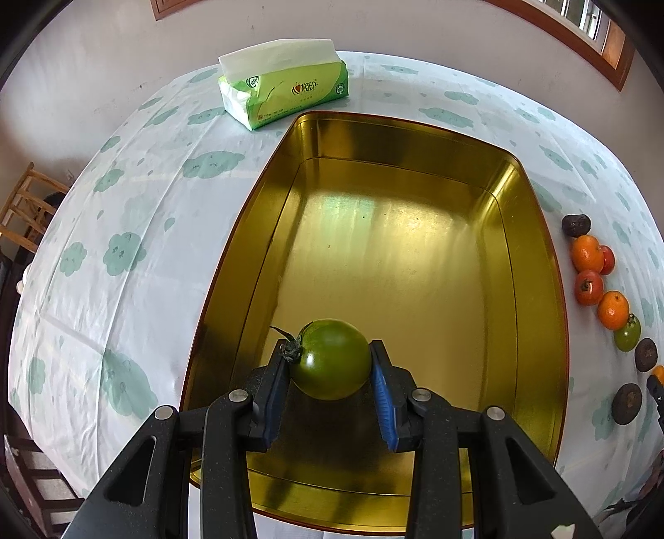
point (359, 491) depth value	10.5 cm
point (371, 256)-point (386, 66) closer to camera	point (371, 256)
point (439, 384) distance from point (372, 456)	5.6 cm
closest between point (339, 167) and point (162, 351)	point (162, 351)
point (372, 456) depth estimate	11.3 cm
